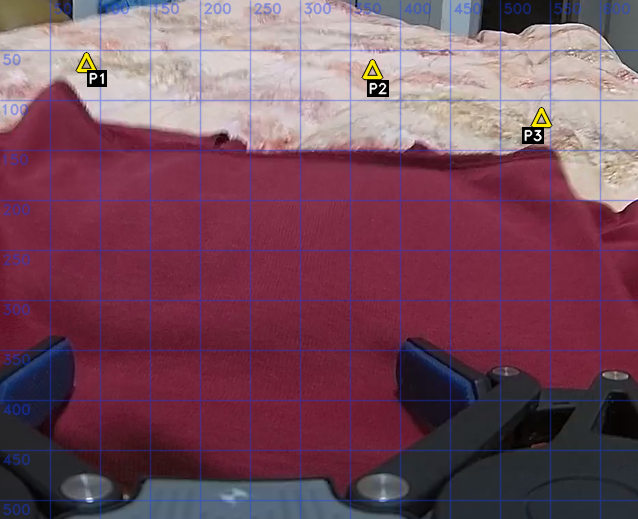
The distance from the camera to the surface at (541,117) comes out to 521 mm.
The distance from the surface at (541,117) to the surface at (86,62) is 611 mm.
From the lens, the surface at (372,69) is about 706 mm away.
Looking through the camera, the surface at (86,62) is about 632 mm away.
